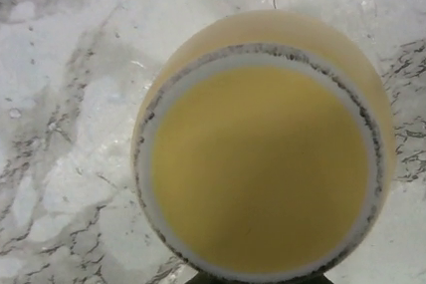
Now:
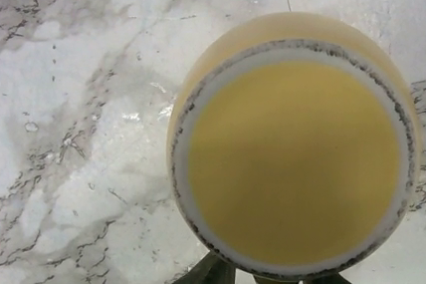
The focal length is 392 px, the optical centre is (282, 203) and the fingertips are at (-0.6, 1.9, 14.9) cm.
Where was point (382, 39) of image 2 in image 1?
out of view
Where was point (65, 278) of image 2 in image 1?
[60, 266]
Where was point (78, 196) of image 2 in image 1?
[66, 182]
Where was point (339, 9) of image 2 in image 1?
out of view
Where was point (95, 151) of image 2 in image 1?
[80, 135]
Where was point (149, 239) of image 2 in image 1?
[141, 223]
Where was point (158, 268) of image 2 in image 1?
[152, 252]
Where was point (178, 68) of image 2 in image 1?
[158, 43]
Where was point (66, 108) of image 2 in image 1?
[48, 91]
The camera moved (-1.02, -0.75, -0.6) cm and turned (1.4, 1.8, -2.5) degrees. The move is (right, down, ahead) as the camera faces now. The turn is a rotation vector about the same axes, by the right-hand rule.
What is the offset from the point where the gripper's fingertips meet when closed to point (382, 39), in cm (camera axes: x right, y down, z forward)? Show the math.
Same point in image 1: out of view, so can't triangulate
Depth ≈ 17.2 cm
Right of the camera = (x - centre x) × depth / focal length = (382 - 282) × 17.2 / 392 = 4.4 cm
Down from the camera = (y - centre y) × depth / focal length = (39 - 203) × 17.2 / 392 = -7.2 cm
From the fingertips = (right, down, depth) - fingertips = (4.4, -7.2, 17.2) - (-0.6, 1.9, 14.9) = (5.0, -9.1, 2.3) cm
Between the fingers? no
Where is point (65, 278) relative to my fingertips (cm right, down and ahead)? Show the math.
Same point in image 1: (60, 266)
Lens distortion: small
With the camera's turn undone = (60, 266) rotated by (-1.4, -1.8, 2.5) degrees = (40, 267)
Parallax in x = 40 - 65 = -25 px
Pixels from centre = 40 - 282 = -242 px
Depth = (focal length × move right - pixels from centre × move ahead) / parallax = (392 × (-1.02) - (-242) × (-0.6)) / (-25) = (-399.84 - 145.2) / (-25) = -545.04 / (-25) = 21.8 cm
Right of the camera ≈ -12.3 cm
Down from the camera ≈ 4.2 cm
From the fingertips = (right, down, depth) - fingertips = (-12.3, 4.2, 21.8) - (-0.6, 1.9, 14.9) = (-11.7, 2.3, 6.9) cm
Between the fingers? no
